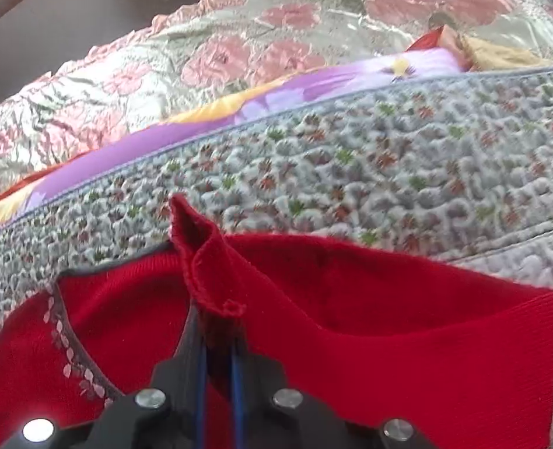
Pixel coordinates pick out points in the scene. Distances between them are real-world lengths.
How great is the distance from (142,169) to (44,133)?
2.765 feet

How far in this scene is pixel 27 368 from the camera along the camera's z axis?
30.1 centimetres

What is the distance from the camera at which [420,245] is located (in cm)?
26.5

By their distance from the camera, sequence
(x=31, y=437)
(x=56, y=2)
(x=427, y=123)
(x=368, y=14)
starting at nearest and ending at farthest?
(x=31, y=437), (x=427, y=123), (x=368, y=14), (x=56, y=2)

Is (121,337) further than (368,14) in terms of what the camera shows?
No

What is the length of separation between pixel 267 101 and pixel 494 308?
0.901ft

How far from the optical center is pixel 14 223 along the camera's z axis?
0.39 meters

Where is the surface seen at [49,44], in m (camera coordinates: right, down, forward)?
(-1.110, -0.952, 1.375)

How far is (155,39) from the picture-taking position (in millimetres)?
986

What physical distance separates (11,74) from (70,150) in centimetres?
120.6

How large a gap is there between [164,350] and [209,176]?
157mm

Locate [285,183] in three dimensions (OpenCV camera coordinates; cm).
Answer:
(0.8, -3.3, 29.0)

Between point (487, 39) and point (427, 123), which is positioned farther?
point (487, 39)

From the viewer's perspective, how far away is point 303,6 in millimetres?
865

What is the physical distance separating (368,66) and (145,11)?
60.97 inches

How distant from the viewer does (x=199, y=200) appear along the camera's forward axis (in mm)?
308

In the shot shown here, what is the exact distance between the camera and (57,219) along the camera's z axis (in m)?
0.35

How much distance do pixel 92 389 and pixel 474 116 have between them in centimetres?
42.9

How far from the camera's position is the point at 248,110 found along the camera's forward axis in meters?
0.34

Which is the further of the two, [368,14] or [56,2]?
[56,2]

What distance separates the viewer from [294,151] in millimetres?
296

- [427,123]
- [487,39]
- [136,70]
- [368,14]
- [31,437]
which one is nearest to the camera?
[31,437]

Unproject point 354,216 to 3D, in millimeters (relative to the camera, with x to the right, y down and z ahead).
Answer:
(62, -7, 279)
